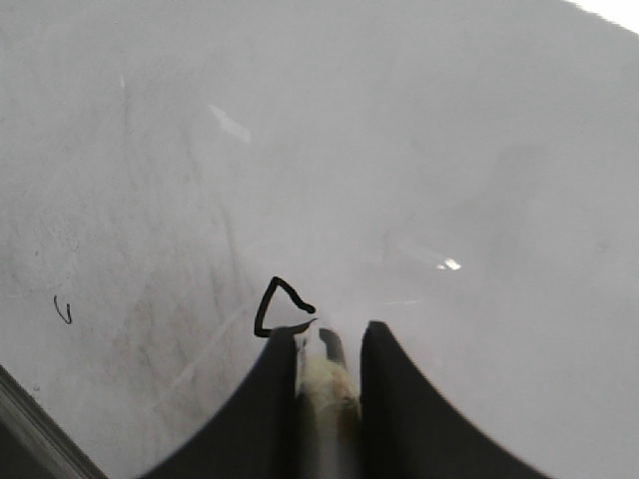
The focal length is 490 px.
Report the point-to-point distance between the point at (304, 165) and the point at (282, 26).
Options: 57 mm | 115 mm
=> 57 mm
In this picture, how far from the camera is the point at (304, 165)?
Options: 199 mm | 109 mm | 362 mm | 60 mm
=> 199 mm
which is nearer, the point at (506, 398) or the point at (36, 241)
Options: the point at (506, 398) | the point at (36, 241)
=> the point at (506, 398)
What distance separates the point at (203, 175) from the camera?
Options: 1110 mm | 370 mm | 641 mm | 214 mm
=> 214 mm
Ranking the point at (208, 434) and the point at (282, 26) by distance from the camera, which comes out farther?
Options: the point at (208, 434) | the point at (282, 26)
=> the point at (282, 26)
Say whether the point at (366, 192) is located less than 100 mm from the camera that shot this.
Options: Yes | No
=> No
The point at (208, 434) from the point at (506, 398), distance?
Options: 136 mm | 80 mm | 228 mm
=> 136 mm
